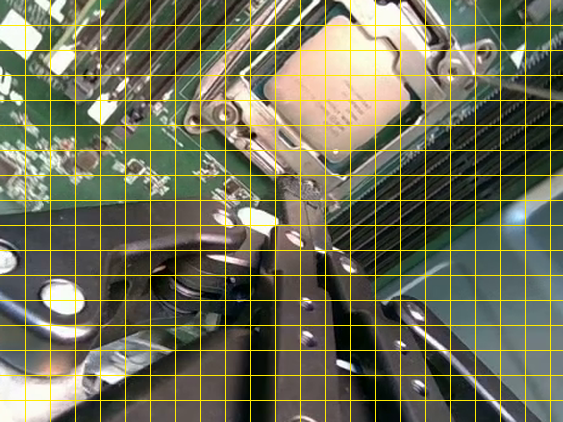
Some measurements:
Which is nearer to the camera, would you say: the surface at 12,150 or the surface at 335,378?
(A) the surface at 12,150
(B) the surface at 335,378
B
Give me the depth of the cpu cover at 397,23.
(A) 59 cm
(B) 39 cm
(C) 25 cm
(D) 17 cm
D
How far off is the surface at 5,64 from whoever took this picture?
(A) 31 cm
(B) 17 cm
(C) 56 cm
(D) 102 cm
B
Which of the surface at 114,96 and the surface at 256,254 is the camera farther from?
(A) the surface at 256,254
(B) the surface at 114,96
B
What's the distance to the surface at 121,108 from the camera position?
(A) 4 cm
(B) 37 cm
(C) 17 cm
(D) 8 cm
C
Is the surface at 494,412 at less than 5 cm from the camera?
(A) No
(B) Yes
A
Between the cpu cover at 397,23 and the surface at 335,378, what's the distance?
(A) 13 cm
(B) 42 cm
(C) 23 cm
A
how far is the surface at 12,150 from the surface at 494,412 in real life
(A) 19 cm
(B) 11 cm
A
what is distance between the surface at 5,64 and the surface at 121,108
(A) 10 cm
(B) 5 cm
B
